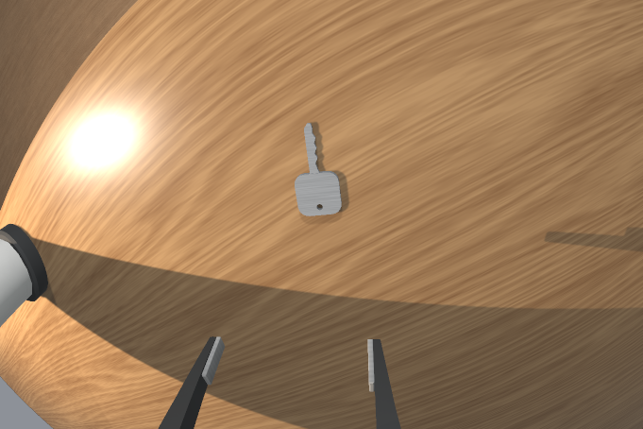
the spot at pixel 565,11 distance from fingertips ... 243 millimetres
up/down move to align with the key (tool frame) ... 22 millimetres up
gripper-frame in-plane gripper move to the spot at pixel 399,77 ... 50 millimetres right, 86 millimetres up
